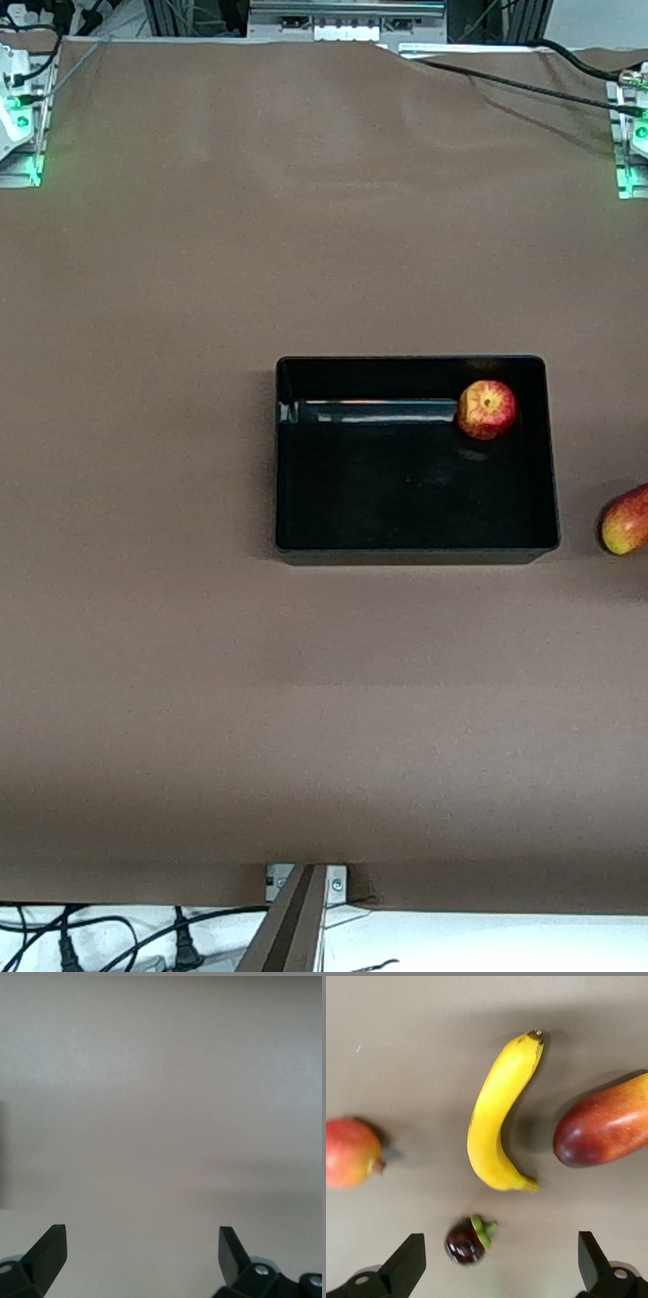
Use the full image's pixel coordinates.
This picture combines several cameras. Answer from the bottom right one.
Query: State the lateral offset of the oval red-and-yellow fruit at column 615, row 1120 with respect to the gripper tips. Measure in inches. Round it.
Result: Right: 4 in.
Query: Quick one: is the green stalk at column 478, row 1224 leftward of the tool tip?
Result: Yes.
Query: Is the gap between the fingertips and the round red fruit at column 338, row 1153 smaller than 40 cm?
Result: Yes.
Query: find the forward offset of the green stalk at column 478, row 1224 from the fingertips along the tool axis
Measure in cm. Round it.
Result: 20 cm.
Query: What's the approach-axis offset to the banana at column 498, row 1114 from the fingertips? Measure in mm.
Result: 91 mm.
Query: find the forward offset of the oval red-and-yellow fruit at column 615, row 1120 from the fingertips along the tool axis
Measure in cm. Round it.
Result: 6 cm.
